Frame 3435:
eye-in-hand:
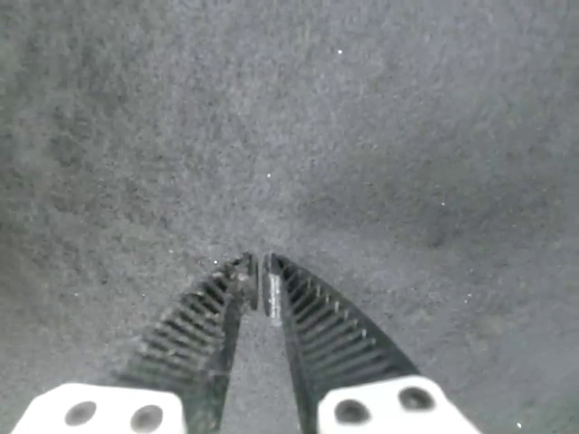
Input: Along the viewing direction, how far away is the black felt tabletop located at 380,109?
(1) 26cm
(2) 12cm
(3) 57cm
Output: (2) 12cm
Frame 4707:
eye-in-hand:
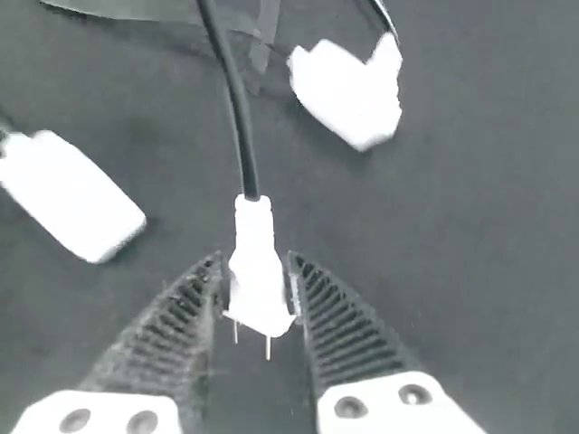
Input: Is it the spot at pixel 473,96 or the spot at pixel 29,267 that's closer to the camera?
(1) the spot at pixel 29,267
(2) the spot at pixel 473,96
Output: (1) the spot at pixel 29,267
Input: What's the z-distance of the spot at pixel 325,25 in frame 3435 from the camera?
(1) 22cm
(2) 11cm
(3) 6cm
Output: (2) 11cm
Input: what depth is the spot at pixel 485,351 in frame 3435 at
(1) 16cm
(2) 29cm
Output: (1) 16cm
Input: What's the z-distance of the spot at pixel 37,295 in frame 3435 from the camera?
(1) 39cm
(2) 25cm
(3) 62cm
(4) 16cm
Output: (4) 16cm
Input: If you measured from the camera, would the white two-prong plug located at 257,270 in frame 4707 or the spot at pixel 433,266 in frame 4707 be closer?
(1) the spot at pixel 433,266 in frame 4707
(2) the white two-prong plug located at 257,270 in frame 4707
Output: (2) the white two-prong plug located at 257,270 in frame 4707
